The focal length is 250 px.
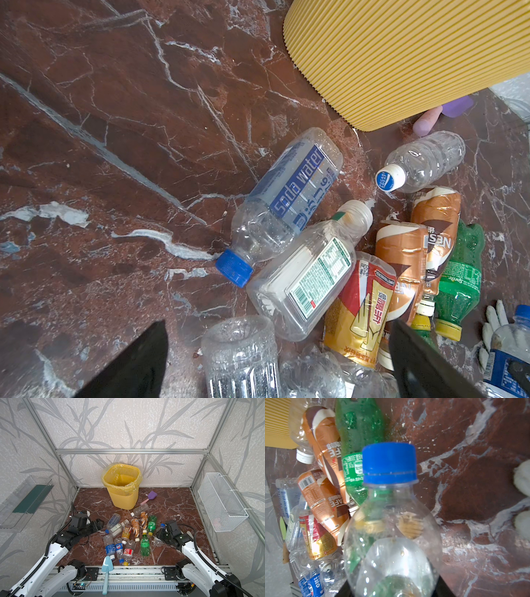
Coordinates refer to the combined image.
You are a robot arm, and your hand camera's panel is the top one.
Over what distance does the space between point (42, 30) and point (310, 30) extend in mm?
246

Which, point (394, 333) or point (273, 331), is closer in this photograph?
point (394, 333)

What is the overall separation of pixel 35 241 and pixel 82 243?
0.093ft

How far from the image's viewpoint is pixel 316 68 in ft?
0.992

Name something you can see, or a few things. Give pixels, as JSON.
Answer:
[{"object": "clear bottle", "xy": [238, 357]}]

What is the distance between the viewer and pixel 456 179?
45.0 centimetres

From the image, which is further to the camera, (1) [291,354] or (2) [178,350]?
(1) [291,354]

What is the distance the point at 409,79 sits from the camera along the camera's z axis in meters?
0.247

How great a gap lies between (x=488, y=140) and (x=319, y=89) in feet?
1.563

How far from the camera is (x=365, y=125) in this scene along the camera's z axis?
336 millimetres

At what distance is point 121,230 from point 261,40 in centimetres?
25.0

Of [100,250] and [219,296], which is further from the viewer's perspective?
[219,296]

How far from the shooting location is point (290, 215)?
8.91 inches

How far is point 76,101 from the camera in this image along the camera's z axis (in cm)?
21.5

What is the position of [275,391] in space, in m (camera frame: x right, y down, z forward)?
(0.009, 0.141, 0.198)

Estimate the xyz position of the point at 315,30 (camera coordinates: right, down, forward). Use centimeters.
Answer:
(5.6, -17.6, 27.1)

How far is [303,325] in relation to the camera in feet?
0.664

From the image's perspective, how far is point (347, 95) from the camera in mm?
306
